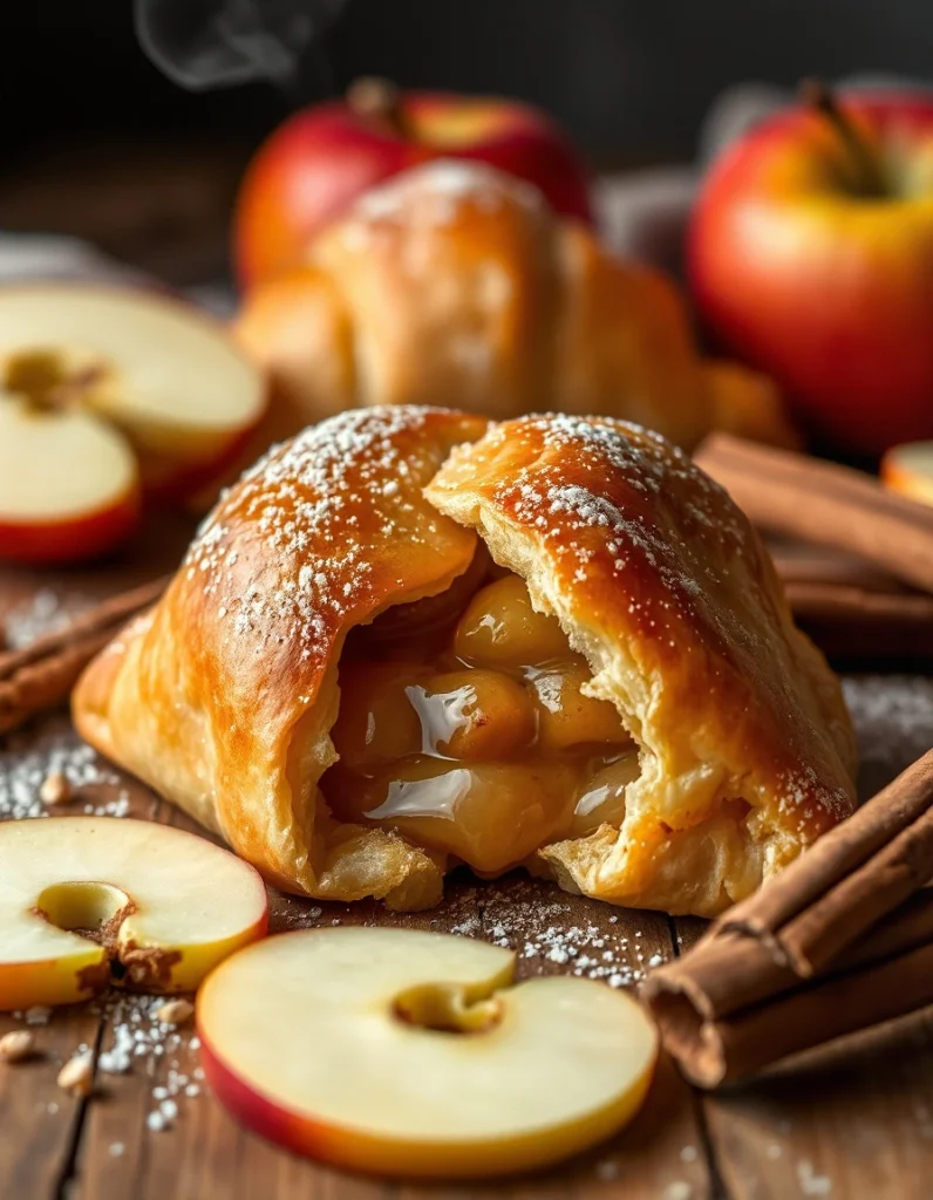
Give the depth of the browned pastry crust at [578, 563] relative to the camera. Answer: The browned pastry crust at [578, 563] appears at a camera distance of 34.2 centimetres.
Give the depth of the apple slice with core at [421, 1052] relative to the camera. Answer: The apple slice with core at [421, 1052] appears at a camera distance of 30.6 centimetres.
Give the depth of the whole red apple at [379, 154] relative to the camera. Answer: The whole red apple at [379, 154] appears at a camera distance of 60.4 centimetres.
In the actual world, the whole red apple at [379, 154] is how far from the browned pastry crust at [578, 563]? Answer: The distance separating the whole red apple at [379, 154] and the browned pastry crust at [578, 563] is roughly 28.4 centimetres.
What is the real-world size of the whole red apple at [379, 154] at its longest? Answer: In the real world, the longest dimension of the whole red apple at [379, 154] is about 8.0 centimetres.
